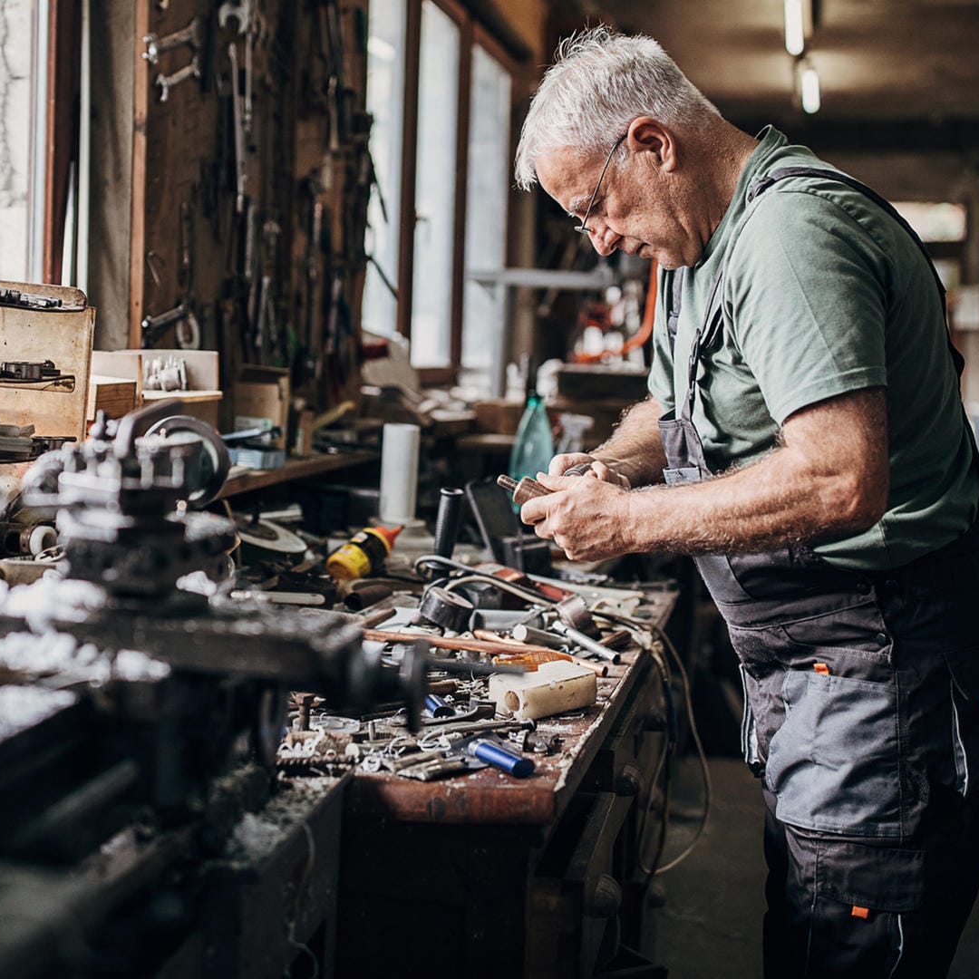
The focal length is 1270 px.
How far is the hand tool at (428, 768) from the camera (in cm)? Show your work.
Edge pixels: (397, 775), (469, 759)
Actual span across the line of sight ≈ 8.6 cm
Apparent span = √((469 - 397)² + (775 - 759)²) = 74 px
Depth = focal length × actual span / apparent span = 1270 × 8.6 / 74 = 147.6 cm
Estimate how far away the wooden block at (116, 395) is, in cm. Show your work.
Edge pixels: (89, 399), (139, 399)
Actual span across the line of sight ≈ 8.9 cm
Apparent span = 139 - 89 = 50 px
Depth = focal length × actual span / apparent span = 1270 × 8.9 / 50 = 226.1 cm
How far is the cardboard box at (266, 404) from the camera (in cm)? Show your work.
Edge pixels: (273, 366), (273, 444)
Actual span across the line of sight ≈ 18.9 cm
Apparent span = 444 - 366 = 78 px
Depth = focal length × actual span / apparent span = 1270 × 18.9 / 78 = 307.7 cm
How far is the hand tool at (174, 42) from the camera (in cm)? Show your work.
Edge pixels: (143, 53), (198, 33)
Actual span across the line of sight ≈ 12.9 cm
Apparent span = √((198 - 143)² + (53 - 33)²) = 59 px
Depth = focal length × actual span / apparent span = 1270 × 12.9 / 59 = 277.7 cm
